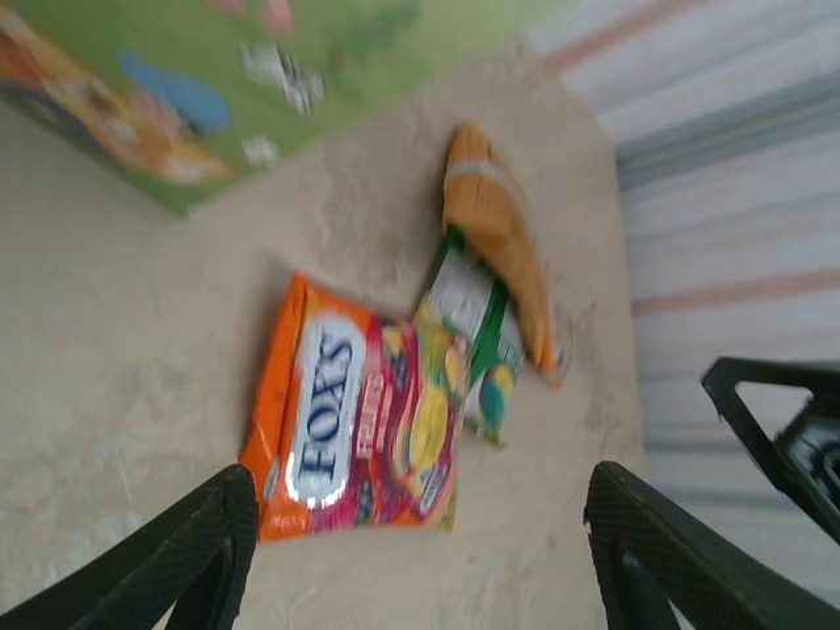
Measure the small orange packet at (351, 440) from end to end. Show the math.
True span ~ 12.1 cm
Opposite edges: (343, 526), (365, 309)
Apparent span = sqrt((365 - 343)**2 + (526 - 309)**2) = 218 px
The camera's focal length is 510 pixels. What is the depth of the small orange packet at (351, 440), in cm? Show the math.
Depth = focal length * true span / apparent span = 510 * 12.1 / 218 = 28.3 cm
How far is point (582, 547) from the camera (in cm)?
53.7
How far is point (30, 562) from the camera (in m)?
0.186
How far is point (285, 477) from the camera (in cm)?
25.8
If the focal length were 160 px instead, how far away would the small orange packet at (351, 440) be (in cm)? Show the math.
Depth = focal length * true span / apparent span = 160 * 12.1 / 218 = 8.9 cm
